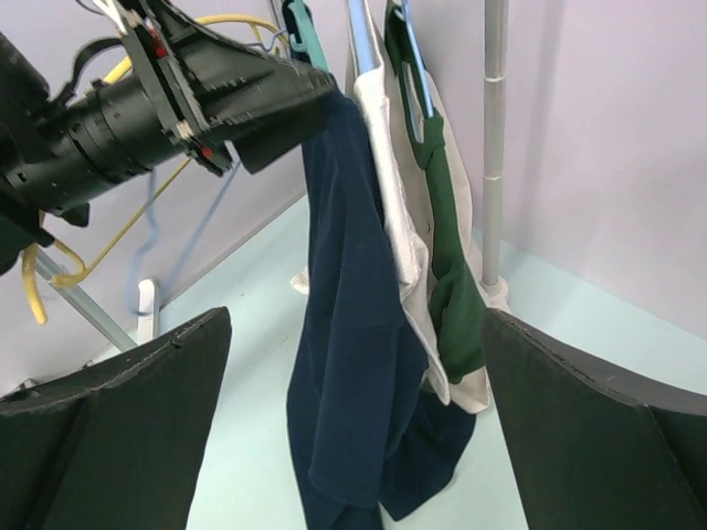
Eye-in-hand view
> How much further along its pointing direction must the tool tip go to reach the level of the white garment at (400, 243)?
0.125 metres.
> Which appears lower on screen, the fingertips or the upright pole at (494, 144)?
The fingertips.
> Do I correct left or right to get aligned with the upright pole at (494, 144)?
Right.
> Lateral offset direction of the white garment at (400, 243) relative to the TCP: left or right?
Right.
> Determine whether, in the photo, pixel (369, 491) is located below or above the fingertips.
Below.
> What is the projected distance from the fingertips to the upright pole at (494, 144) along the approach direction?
0.318 metres.
